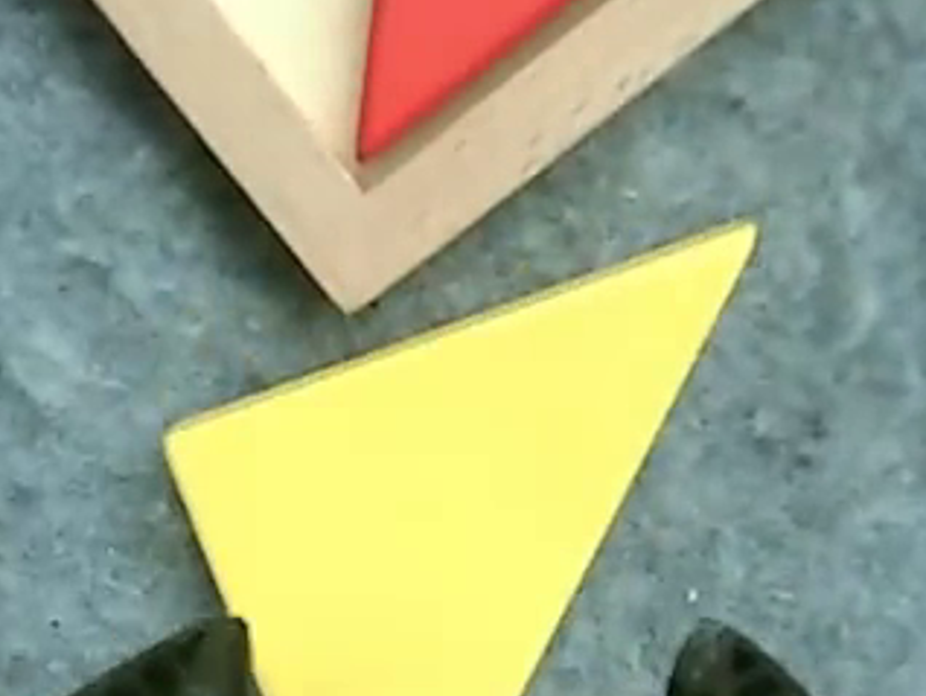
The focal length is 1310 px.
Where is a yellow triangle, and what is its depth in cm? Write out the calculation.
Location: (403, 511)
Endpoints: (213, 411), (570, 596)
Apparent size = √((570 − 213)² + (596 − 411)²) = 402 px
Actual size ≈ 4.5 cm
Distance from the camera = focal length × actual size ÷ apparent size = 1310 × 4.5 ÷ 402 = 14.7 cm
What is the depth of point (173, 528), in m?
0.15
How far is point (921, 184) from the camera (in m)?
0.14
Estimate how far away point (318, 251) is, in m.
0.14
